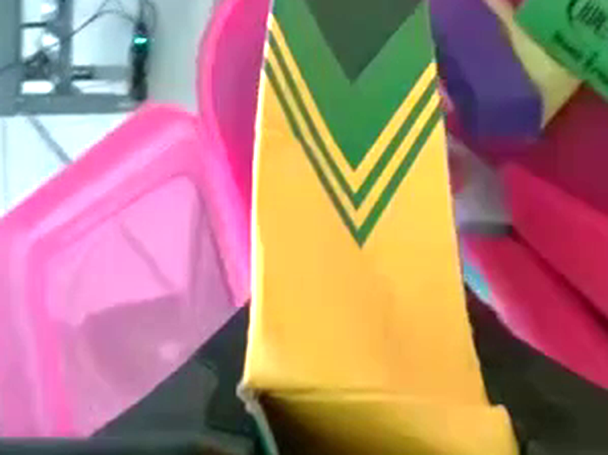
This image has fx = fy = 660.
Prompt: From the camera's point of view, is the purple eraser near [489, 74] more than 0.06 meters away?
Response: Yes

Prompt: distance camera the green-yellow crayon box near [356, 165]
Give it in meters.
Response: 0.081 meters

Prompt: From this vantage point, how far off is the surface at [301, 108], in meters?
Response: 0.085 meters

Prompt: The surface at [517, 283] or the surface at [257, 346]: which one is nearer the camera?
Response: The surface at [257, 346]

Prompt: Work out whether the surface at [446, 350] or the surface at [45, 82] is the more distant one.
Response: The surface at [45, 82]

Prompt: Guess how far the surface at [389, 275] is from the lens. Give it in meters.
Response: 0.074 meters

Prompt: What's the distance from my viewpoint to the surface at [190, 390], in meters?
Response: 0.068 meters

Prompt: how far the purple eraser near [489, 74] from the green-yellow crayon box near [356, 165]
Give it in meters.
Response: 0.073 meters

